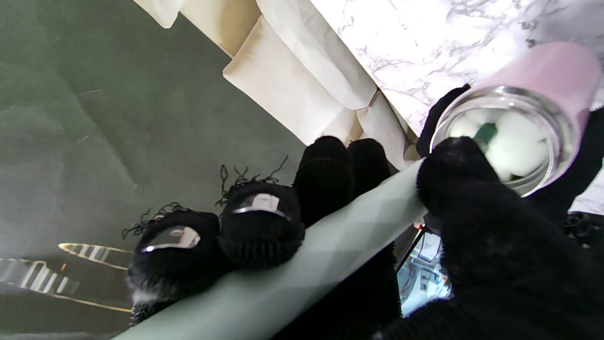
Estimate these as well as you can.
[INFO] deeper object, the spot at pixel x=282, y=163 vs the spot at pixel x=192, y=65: the spot at pixel x=282, y=163
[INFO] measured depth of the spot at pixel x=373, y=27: 40 cm
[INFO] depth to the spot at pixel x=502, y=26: 28 cm
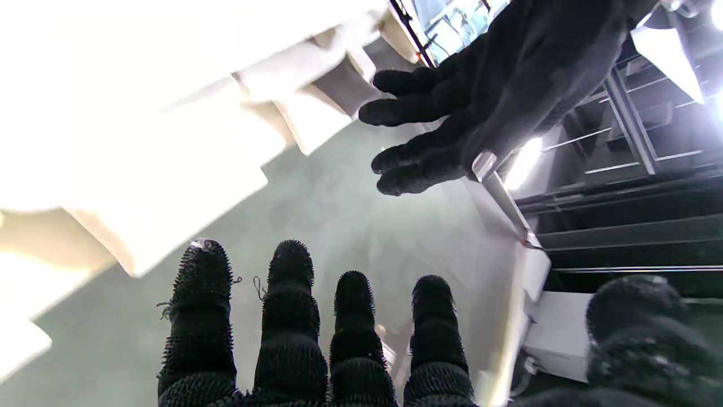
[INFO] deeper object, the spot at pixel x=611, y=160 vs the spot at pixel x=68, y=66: the spot at pixel x=611, y=160
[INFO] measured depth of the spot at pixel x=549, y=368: 213 cm
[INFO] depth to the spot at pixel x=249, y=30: 42 cm
